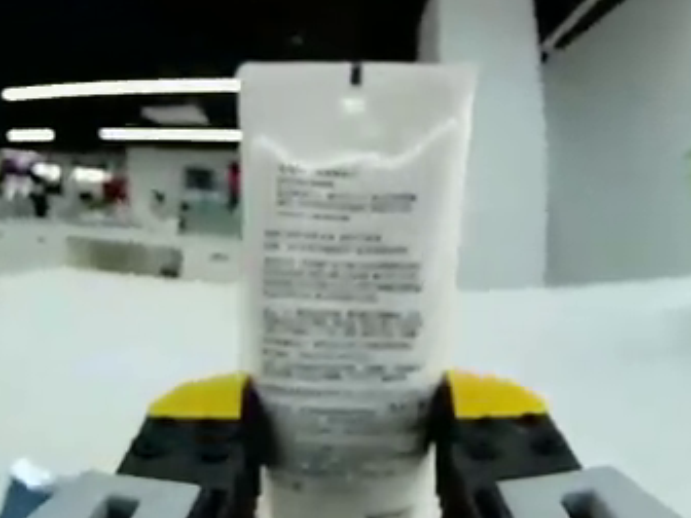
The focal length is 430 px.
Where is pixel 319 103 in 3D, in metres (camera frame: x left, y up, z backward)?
(0.006, 0.035, -0.095)

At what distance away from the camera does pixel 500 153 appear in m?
2.525

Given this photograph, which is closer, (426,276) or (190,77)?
(426,276)

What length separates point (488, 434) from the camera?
0.265 ft

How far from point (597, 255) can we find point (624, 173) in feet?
2.268

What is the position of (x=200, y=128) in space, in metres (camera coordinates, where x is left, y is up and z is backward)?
(1.669, 1.449, -4.630)

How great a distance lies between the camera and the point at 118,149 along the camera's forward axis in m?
4.607

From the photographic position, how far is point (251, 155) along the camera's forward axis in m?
0.095

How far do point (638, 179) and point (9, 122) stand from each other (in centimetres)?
648.3

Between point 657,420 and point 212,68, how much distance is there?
191.45 inches

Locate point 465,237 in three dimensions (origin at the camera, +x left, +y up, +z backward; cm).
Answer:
(-71.9, 11.8, -255.0)

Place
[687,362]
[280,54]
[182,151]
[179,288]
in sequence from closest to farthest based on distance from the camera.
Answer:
[687,362] → [179,288] → [280,54] → [182,151]

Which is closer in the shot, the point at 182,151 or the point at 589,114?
the point at 589,114

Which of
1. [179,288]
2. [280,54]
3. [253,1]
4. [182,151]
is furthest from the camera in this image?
[182,151]

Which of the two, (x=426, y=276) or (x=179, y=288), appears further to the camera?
(x=179, y=288)

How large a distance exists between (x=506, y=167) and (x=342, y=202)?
8.810 ft

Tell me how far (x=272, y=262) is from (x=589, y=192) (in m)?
3.595

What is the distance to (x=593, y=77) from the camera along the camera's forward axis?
2876 millimetres

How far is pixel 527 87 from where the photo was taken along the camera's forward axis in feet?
8.212

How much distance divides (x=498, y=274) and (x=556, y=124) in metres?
1.959

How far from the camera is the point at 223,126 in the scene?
464.7cm

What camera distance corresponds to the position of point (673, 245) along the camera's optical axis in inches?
82.17

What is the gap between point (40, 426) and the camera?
225 millimetres
